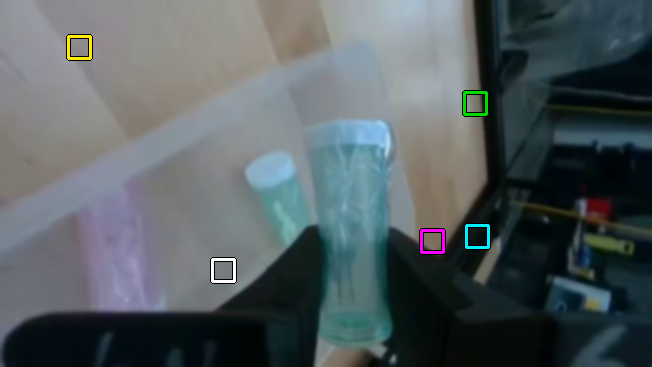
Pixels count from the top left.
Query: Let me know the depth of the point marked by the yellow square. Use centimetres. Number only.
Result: 12.7
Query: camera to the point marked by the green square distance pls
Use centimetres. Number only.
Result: 40.2
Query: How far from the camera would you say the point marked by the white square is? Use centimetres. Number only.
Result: 18.6
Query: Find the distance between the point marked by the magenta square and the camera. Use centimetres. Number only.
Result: 37.4
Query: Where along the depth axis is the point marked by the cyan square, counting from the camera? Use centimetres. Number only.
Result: 43.2
